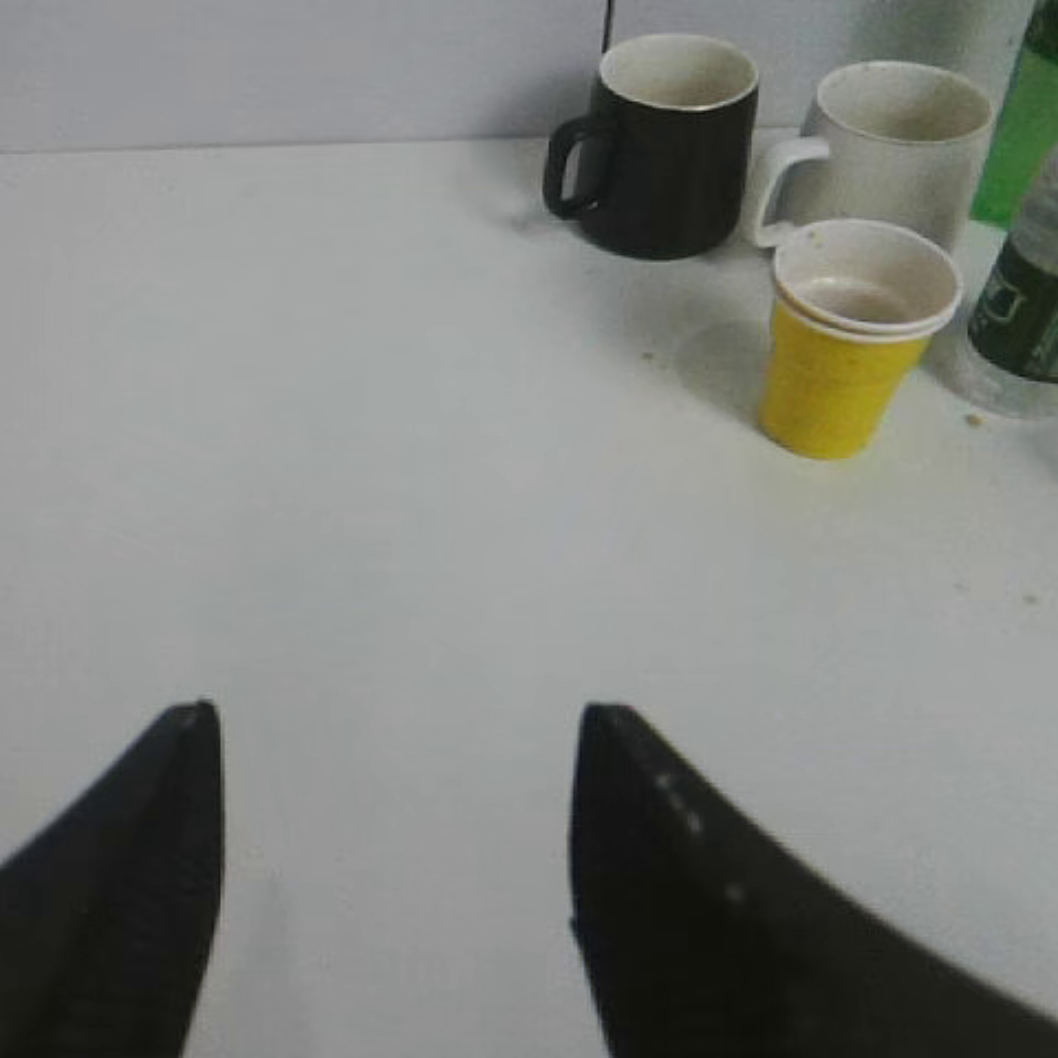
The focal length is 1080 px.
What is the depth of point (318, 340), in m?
0.551
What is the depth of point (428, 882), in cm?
35.5
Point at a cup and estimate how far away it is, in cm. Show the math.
Location: (849, 336)
Opposite edges: (775, 291), (908, 377)
Size in the image = sqrt((908 - 775)^2 + (377 - 291)^2) = 158 px
Physical size ≈ 6.6 cm
Distance = focal length * physical size / size in the image = 1080 * 6.6 / 158 = 45.1 cm
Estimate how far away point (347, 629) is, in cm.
42.7
